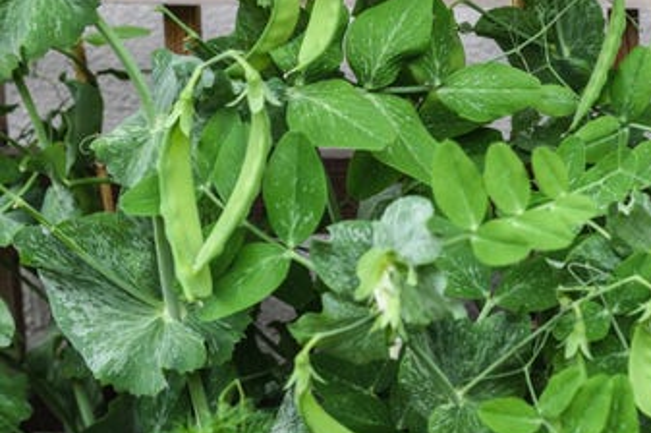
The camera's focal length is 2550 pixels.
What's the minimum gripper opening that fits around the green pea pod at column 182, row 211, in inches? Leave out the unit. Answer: 0.6
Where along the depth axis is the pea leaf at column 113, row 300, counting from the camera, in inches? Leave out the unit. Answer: 43.6
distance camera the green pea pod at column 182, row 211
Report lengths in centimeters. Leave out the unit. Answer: 103.7
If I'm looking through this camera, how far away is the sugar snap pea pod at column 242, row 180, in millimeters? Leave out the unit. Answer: 1040
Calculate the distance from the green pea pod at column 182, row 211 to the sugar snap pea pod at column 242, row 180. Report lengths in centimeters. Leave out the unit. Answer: 2.7
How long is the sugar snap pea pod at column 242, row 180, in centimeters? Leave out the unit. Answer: 8.0
